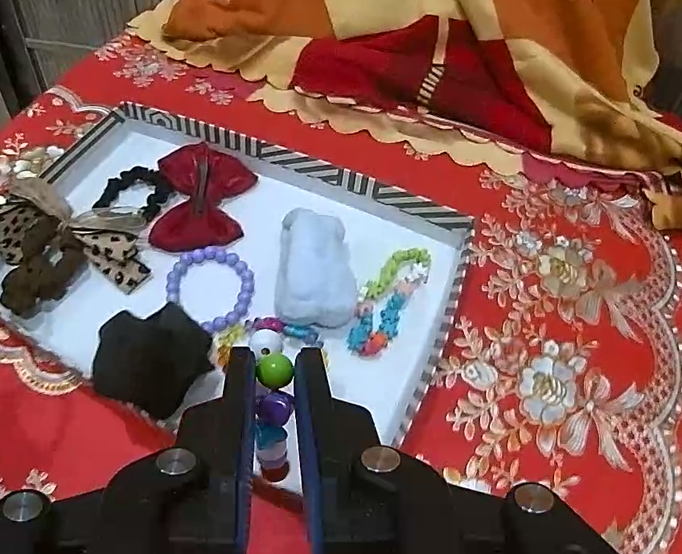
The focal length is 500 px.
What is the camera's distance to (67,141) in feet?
1.405

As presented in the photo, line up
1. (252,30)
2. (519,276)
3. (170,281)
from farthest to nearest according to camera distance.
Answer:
1. (252,30)
2. (519,276)
3. (170,281)

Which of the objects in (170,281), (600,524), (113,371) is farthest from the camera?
(170,281)

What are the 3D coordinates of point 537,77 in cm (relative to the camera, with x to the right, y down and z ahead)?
(20.9, -19.8, 45.4)

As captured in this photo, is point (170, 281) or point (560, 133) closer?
point (170, 281)

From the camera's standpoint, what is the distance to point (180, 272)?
1.131 feet

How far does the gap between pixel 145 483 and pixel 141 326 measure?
18.7cm

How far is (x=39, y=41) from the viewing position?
38.21 inches

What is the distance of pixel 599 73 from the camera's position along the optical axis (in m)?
0.464

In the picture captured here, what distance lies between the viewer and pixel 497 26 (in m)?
0.447

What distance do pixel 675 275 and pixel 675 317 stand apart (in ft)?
0.162

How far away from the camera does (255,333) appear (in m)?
0.322

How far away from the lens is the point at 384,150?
45.0 centimetres

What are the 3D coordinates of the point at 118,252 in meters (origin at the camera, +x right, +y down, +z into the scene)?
(-0.156, -0.016, 0.325)

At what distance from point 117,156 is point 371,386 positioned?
0.306 m

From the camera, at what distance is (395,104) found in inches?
19.04

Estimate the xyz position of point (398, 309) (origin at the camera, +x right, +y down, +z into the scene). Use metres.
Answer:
(0.040, 0.022, 0.344)

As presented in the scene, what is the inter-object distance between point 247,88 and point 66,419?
0.370m

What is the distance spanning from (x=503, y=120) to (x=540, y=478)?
34.1cm

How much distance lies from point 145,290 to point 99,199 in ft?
0.362

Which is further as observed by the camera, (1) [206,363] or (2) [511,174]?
(2) [511,174]

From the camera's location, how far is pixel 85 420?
0.278 meters

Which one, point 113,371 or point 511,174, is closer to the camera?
point 113,371
